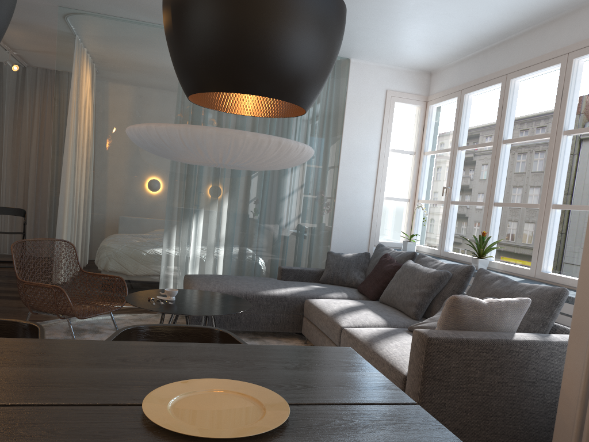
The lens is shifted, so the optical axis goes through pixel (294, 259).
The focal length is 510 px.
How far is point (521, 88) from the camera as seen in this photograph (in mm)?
26387

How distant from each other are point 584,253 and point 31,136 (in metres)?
7.47

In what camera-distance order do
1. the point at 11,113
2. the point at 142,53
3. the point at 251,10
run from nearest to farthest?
the point at 251,10, the point at 142,53, the point at 11,113

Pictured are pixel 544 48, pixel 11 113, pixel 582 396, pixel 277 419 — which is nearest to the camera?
pixel 277 419

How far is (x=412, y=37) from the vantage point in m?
4.57

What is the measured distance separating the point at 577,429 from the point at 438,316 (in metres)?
1.22

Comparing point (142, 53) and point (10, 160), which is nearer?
point (142, 53)

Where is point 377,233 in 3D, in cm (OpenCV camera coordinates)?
(93, -29, 572)

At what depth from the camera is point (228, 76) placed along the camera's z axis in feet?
3.36

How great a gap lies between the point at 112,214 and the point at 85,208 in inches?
10.1

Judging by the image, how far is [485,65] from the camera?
15.3ft

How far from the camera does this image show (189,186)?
516cm

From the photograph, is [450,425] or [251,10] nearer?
[251,10]

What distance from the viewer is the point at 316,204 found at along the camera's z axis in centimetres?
551

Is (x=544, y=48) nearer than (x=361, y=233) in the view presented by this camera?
Yes

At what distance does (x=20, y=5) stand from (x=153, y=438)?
5128 millimetres

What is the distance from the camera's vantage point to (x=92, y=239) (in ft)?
16.4

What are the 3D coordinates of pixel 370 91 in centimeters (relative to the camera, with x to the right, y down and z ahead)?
(82, -181, 550)

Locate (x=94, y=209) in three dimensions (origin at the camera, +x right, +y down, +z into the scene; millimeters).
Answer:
(-1960, -484, 4973)

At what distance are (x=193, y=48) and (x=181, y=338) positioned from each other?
1.29m

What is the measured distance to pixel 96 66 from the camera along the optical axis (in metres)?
4.82

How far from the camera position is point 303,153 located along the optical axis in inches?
149

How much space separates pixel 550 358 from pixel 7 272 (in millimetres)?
6207
